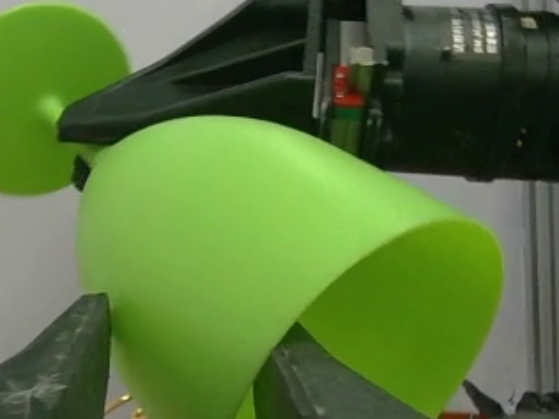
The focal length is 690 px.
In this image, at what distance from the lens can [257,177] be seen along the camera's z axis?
0.466ft

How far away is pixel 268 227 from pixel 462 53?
0.118m

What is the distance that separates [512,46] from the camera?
0.222 m

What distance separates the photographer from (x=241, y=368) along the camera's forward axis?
117 mm

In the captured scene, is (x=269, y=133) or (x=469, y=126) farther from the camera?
(x=469, y=126)

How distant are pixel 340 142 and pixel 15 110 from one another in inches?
4.54

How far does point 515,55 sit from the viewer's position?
22.1 cm

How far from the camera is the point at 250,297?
0.122m

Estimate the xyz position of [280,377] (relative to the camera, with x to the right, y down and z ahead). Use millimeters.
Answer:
(0, 25, 103)

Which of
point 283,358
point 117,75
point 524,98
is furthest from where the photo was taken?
point 117,75

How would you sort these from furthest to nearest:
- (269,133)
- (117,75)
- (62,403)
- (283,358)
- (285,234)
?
(117,75), (269,133), (285,234), (283,358), (62,403)

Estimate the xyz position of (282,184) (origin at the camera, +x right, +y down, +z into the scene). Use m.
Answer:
(0.000, -0.005, 0.139)

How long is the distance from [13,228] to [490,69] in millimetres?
459

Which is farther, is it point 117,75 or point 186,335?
point 117,75

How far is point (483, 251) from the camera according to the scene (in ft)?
0.509

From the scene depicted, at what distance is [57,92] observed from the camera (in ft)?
0.788

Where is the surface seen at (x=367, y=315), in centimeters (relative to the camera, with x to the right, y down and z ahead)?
(2.2, 2.7, 18.1)

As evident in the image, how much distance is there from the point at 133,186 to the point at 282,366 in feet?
0.226

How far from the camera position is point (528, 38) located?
0.735ft

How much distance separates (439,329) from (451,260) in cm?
2.0

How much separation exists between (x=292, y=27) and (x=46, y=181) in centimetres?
10.4

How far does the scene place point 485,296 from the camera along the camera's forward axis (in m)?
0.164

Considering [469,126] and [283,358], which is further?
[469,126]
